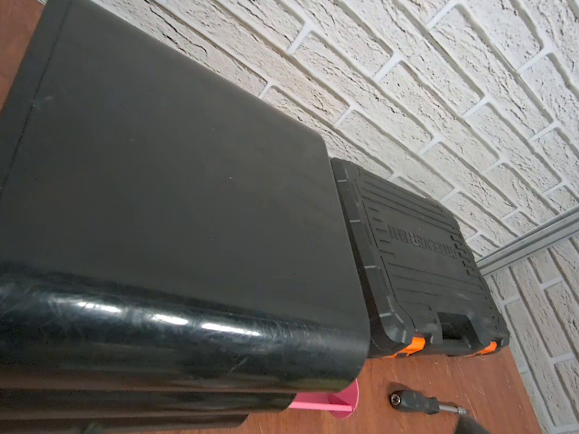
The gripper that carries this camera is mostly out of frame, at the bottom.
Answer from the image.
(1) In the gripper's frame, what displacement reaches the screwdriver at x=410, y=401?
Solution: right 0.165 metres; down 0.299 metres; forward 0.250 metres
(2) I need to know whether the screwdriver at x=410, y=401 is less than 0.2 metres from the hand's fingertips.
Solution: no
